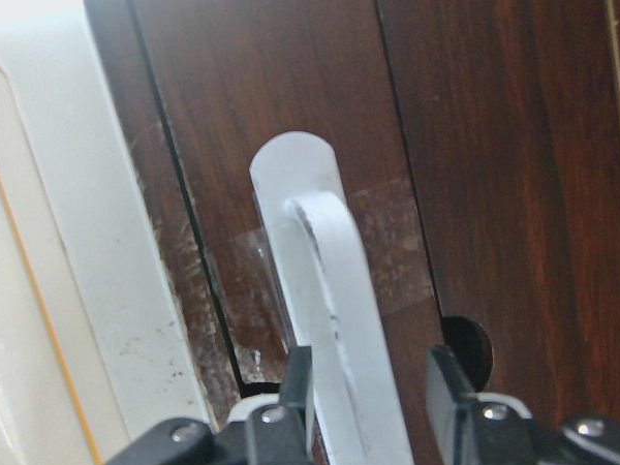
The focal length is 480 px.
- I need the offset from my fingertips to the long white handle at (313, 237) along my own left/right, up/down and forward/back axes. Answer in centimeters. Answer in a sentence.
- Head 1.7 cm to the left, 4.5 cm up and 1.3 cm back.
